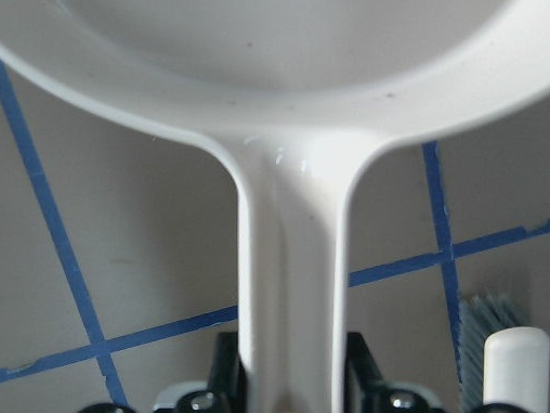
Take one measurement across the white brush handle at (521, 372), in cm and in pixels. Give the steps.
True size ≈ 3.5 cm
Endpoints: (484, 371), (548, 373)
Size in pixels = √((548 − 484)² + (373 − 371)²) = 64 px
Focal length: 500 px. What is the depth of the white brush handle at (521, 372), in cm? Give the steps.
Distance = focal length × true size / size in pixels = 500 × 3.5 / 64 = 27.3 cm
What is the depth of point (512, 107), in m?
0.161
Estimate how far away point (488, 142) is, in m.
0.312
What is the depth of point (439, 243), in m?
0.321
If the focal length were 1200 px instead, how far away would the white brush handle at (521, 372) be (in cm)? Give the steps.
Distance = focal length × true size / size in pixels = 1200 × 3.5 / 64 = 65.6 cm
